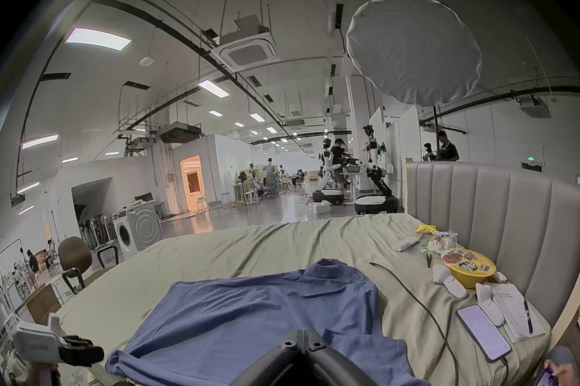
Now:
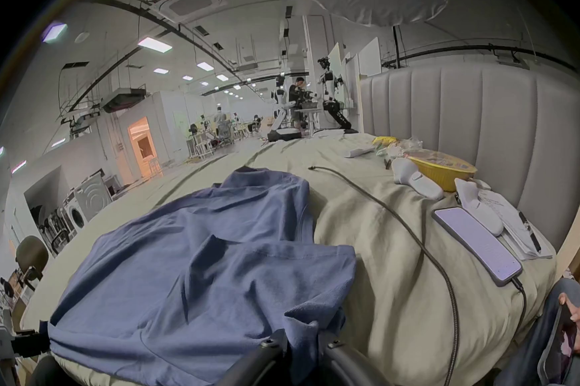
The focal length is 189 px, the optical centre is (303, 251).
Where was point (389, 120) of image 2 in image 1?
[431, 206]
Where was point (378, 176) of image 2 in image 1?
[422, 275]
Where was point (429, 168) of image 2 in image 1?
[459, 274]
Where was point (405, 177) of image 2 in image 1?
[442, 279]
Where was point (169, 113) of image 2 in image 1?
[221, 156]
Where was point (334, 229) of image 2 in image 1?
[394, 327]
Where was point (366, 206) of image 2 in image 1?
[413, 308]
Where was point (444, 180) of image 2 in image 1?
[469, 283]
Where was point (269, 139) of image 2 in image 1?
[314, 197]
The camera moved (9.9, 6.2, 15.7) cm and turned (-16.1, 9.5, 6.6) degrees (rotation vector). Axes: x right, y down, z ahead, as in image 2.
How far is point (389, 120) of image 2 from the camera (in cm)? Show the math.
Same point in image 1: (431, 206)
Lens distortion: too large to triangulate
Estimated depth ~ 65.5 cm
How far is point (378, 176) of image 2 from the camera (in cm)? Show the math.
Same point in image 1: (422, 275)
Lens distortion: too large to triangulate
Estimated depth ~ 38.7 cm
